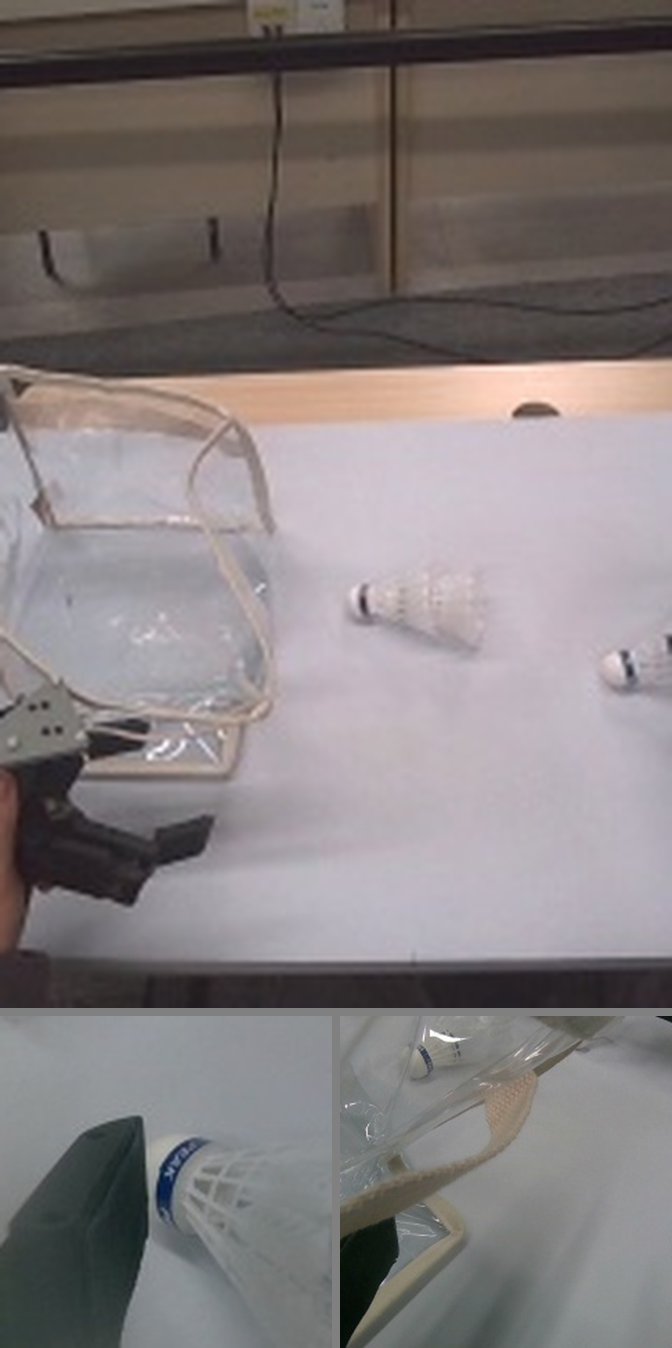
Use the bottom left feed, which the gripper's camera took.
Q: I need to know: is pixel (x=255, y=1225) over 40 cm from the camera?
A: No.
Q: I need the actual distance from pixel (x=163, y=1125) to pixel (x=133, y=1085), not the on-screen one.
A: Roughly 2.2 cm.
Q: What's the distance from my viewpoint to pixel (x=66, y=1211)?
A: Roughly 7.5 cm.
Q: the depth at pixel (x=163, y=1125)?
A: Roughly 19.2 cm.
Q: What depth would a depth sensor at the camera report for pixel (x=330, y=1082)?
A: Roughly 18.1 cm.
Q: Work out how far pixel (x=47, y=1249) is from the camera's viewpoint.
A: Roughly 7.2 cm.
